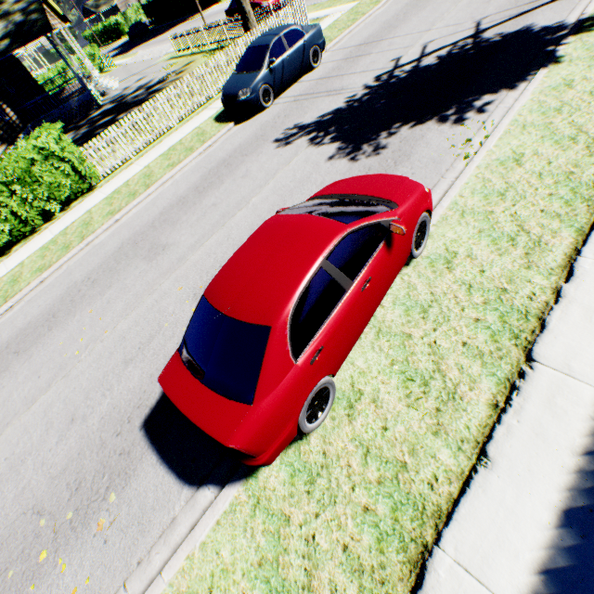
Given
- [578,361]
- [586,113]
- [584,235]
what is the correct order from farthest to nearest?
[586,113], [584,235], [578,361]

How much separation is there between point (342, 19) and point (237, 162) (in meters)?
12.0

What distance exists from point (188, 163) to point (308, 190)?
5773 millimetres

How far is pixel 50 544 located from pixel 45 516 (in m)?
0.44

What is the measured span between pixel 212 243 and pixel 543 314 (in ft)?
20.8

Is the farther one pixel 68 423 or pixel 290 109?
pixel 290 109

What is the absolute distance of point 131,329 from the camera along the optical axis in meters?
6.22

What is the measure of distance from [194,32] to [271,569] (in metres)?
30.6

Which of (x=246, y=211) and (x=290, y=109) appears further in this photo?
(x=290, y=109)

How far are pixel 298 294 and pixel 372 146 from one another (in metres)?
5.95

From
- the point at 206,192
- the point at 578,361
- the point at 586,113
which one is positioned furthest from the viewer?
the point at 206,192

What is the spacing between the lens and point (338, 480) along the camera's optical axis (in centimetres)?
337

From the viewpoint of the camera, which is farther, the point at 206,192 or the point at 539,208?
the point at 206,192

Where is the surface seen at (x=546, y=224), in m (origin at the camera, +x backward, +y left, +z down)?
(-4.45, -3.73, -1.09)

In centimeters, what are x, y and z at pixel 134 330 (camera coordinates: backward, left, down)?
(-616, 338, 70)

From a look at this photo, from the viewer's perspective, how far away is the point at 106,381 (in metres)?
5.55

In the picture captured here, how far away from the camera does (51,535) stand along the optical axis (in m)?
4.16

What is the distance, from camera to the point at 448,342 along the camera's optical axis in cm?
389

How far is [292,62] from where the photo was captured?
11195 mm

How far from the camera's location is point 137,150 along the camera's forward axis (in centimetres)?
1280

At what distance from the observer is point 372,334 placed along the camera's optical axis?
4.29 m

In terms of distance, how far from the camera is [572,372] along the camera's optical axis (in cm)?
327

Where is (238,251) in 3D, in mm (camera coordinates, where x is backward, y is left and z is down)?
(-3953, 772, -599)
